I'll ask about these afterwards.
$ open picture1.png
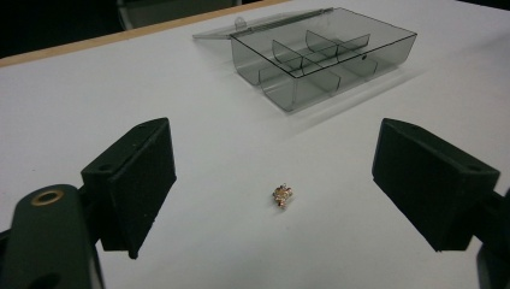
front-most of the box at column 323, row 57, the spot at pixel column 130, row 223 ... spot at pixel column 130, row 223
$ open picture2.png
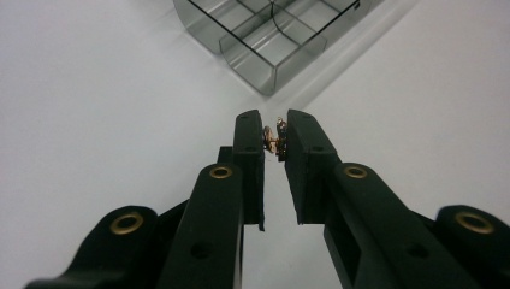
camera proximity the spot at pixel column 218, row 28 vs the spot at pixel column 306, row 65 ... spot at pixel column 218, row 28
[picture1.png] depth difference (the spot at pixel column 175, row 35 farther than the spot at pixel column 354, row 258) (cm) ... 27.5
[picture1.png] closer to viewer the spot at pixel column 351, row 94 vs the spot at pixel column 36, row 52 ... spot at pixel column 351, row 94
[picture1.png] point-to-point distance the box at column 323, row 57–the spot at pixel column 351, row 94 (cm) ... 7.6
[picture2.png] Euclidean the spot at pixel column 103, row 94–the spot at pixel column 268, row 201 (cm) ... 17.0
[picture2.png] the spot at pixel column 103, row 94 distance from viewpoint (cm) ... 22.6
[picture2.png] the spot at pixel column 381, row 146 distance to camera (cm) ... 19.9
